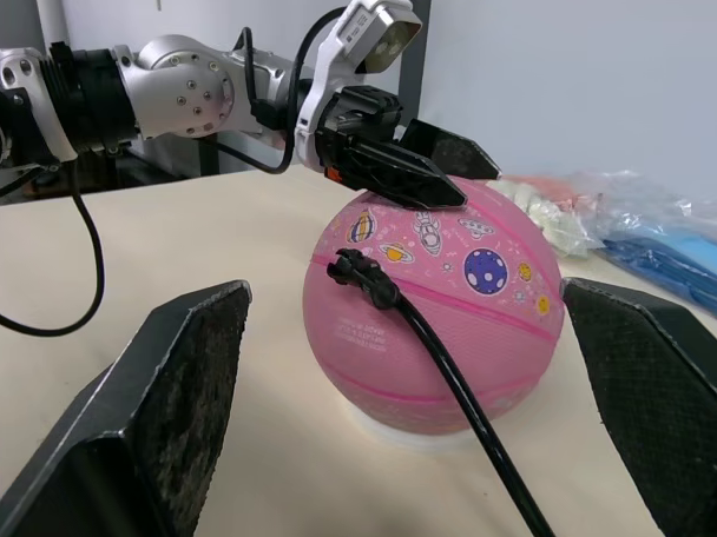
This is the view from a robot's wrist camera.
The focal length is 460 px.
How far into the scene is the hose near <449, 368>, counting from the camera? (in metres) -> 0.226 m
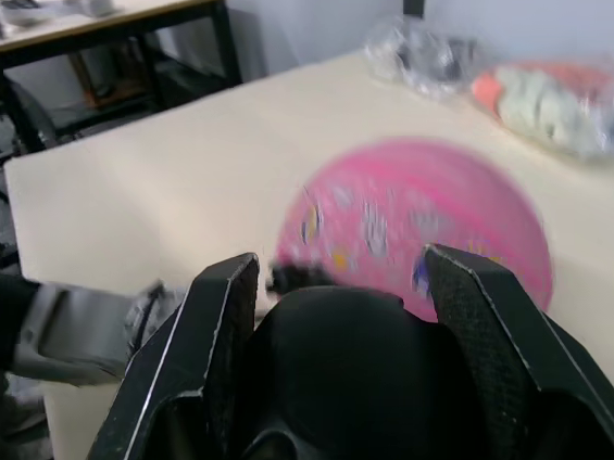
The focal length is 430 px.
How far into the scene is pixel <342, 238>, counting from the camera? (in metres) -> 0.224 m
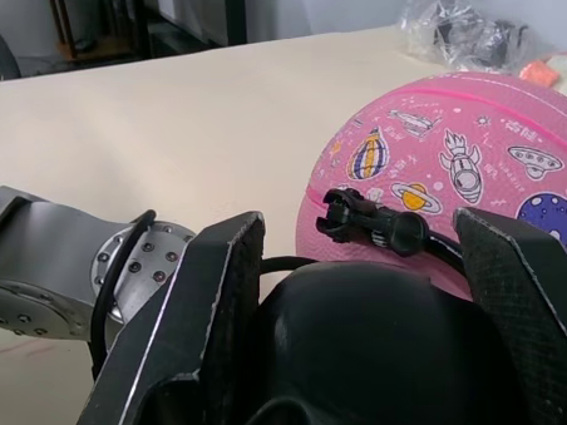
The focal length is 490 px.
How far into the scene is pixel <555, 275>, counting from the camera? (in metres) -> 0.065 m
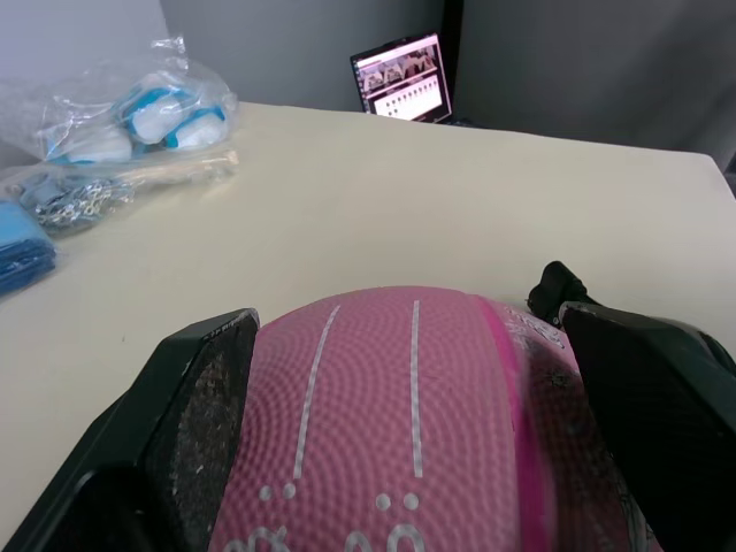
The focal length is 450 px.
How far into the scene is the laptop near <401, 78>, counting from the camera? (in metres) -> 0.930 m
